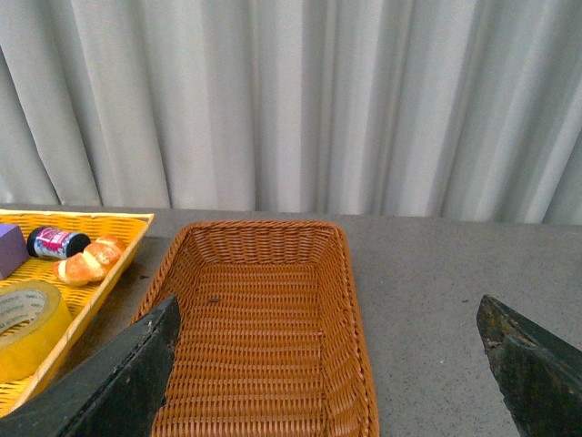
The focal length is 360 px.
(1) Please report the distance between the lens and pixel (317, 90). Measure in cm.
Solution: 63.5 centimetres.
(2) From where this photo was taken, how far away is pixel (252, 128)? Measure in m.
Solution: 0.664 metres.
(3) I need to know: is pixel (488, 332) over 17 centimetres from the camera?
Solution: No.
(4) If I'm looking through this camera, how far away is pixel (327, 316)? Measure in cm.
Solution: 44.4 centimetres.
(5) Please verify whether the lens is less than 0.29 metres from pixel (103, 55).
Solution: No.
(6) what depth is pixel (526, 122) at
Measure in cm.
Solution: 62.4 centimetres.
